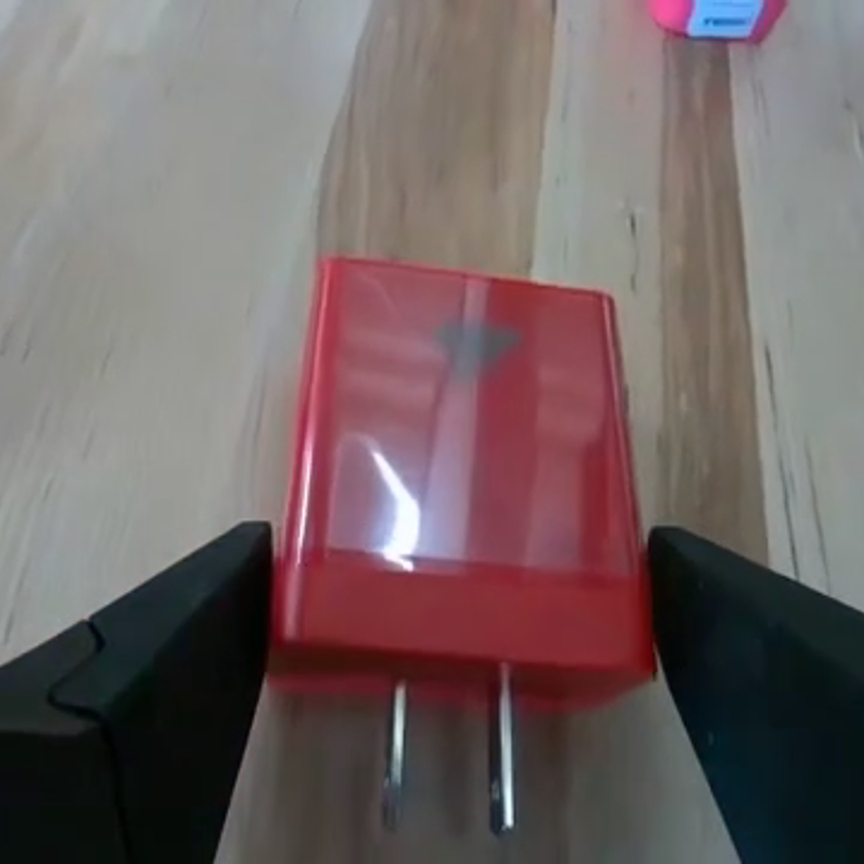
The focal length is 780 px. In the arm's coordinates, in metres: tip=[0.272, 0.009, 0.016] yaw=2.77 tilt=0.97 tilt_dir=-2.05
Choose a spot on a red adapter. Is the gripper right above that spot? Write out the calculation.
Red adapter: at (462, 493)
Going straight down, the gripper lands at: (459, 573)
Gap right in the image ~ -0.003 m
Gap up in the image ~ 0.003 m
Image right, in the arm's axes = (cos(yaw), sin(yaw)) = (cos(2.77), sin(2.77)) = (-0.932, 0.363)
Image up, in the arm's axes = (-sin(yaw), cos(yaw)) = (-0.363, -0.932)
Move = gap right * image right + gap up * image up = -0.003 * (-0.932, 0.363) + 0.003 * (-0.363, -0.932) = (0.002, -0.004) m
New position = tip + move = (0.272, 0.009) + (0.002, -0.004) = (0.274, 0.005) m
Length of the move = sqrt(0.002**2 + (-0.004)**2) = 0.004 m
Lined up (within 0.02 m)? 0.004 < 0.02, so yes
